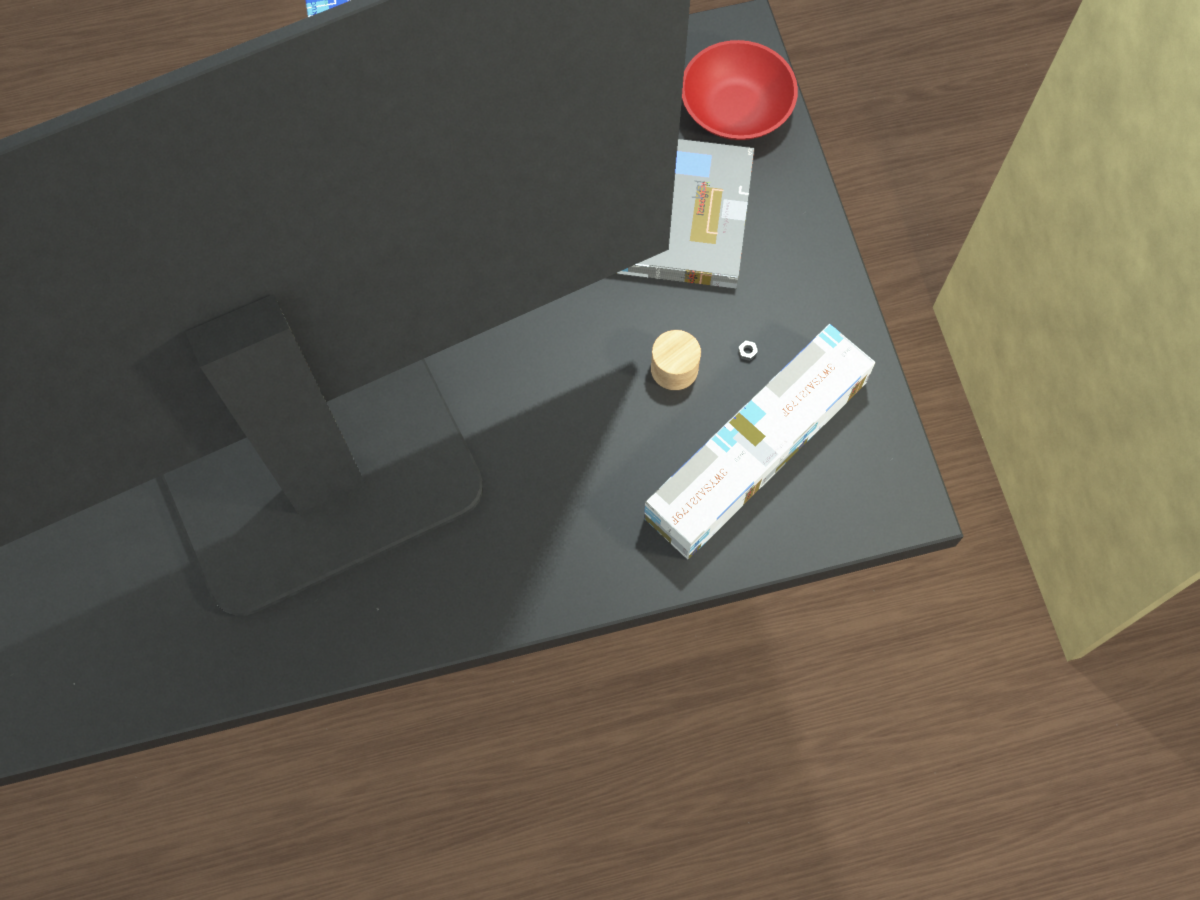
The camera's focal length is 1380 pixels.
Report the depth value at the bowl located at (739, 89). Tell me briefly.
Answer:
I'd estimate 118.6 centimetres.
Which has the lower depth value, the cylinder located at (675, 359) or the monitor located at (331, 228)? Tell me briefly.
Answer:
Looks like the monitor.
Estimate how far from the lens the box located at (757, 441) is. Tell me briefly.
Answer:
Looks like 103.0 centimetres.
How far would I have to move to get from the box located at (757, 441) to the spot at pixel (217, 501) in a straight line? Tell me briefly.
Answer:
I'd say 41.1 centimetres.
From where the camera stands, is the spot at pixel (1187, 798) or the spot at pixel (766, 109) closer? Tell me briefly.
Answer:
Looks like the spot at pixel (766, 109).
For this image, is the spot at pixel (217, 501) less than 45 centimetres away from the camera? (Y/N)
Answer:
N
